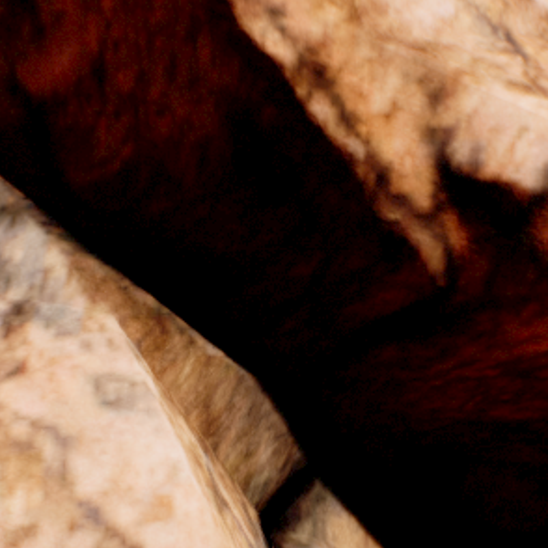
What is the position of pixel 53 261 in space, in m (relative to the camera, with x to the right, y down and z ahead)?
(-1.50, -0.05, 4.09)

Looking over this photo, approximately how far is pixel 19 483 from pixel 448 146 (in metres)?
3.48

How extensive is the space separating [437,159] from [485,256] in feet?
2.49

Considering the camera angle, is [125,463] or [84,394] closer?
[125,463]

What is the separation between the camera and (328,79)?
4.20 meters

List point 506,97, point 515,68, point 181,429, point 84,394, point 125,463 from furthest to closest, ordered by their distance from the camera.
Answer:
point 515,68, point 506,97, point 181,429, point 84,394, point 125,463

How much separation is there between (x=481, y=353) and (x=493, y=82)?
1.95 m

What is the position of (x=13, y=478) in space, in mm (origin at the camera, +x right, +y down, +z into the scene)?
(-1361, 1077, 2973)

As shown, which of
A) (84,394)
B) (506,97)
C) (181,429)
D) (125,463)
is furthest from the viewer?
(506,97)

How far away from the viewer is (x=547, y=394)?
188 inches

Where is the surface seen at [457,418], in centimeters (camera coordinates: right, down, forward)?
(167, 134, 530)

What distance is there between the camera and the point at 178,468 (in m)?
3.31

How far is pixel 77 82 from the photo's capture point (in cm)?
422

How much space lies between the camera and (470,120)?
4.35m

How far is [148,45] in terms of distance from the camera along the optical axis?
157 inches

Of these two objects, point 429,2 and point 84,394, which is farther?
point 429,2

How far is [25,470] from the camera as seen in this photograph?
302cm

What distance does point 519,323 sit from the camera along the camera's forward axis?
4.37m

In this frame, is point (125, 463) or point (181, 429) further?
point (181, 429)

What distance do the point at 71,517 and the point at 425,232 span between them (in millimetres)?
2953

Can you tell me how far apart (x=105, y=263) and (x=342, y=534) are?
10.1 feet

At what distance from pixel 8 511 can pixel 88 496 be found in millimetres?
396

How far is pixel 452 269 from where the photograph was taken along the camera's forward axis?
4319 mm
